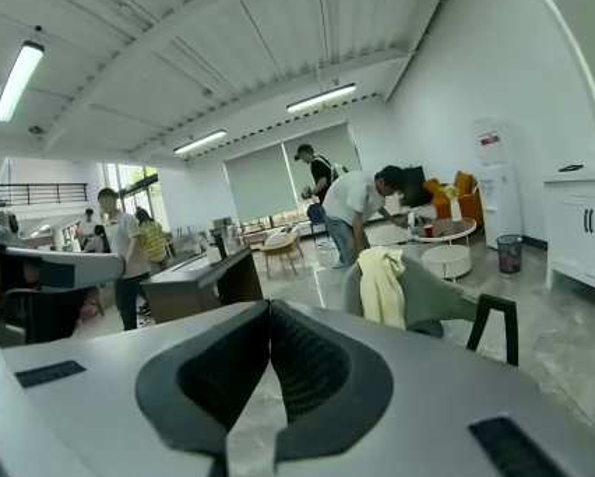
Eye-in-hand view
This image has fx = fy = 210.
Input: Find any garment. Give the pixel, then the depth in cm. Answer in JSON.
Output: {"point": [384, 287], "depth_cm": 63.8}
